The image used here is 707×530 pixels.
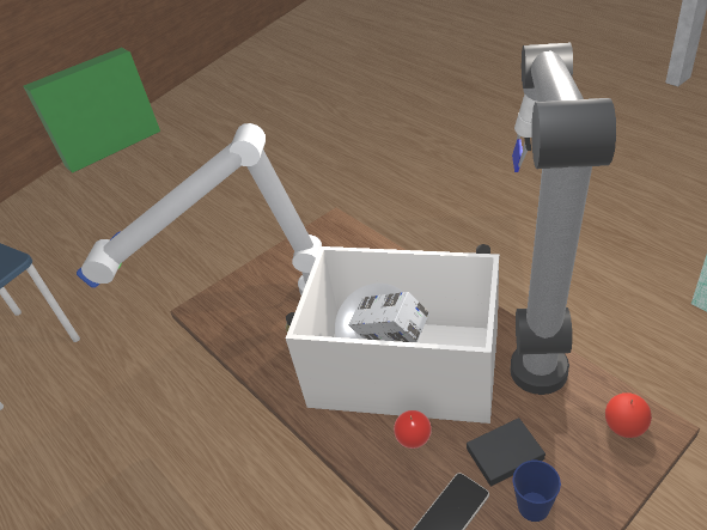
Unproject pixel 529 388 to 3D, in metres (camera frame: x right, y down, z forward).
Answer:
(0.358, 0.252, 1.302)

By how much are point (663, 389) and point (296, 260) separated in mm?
1524

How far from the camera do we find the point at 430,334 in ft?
4.811

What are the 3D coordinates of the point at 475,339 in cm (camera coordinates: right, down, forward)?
(27.2, 16.6, 143.7)

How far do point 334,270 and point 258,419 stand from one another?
1.179 metres

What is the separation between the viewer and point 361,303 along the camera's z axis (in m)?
1.290

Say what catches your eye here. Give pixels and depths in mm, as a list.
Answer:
- phone (450,515): 1142 mm
- box (389,317): 1194 mm
- cup (536,488): 1144 mm

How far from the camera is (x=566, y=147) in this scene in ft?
2.780

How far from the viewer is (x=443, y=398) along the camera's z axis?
1252mm

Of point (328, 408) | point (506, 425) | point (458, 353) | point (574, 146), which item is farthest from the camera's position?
point (328, 408)

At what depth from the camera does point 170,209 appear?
1337 millimetres

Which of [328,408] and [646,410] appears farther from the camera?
[328,408]

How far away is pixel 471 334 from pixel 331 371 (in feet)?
1.186

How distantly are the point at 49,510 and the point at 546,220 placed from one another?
6.727 feet

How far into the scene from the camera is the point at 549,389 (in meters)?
1.292

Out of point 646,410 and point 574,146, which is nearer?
point 574,146

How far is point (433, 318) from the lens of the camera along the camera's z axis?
1.472 m

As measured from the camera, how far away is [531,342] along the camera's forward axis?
4.016ft
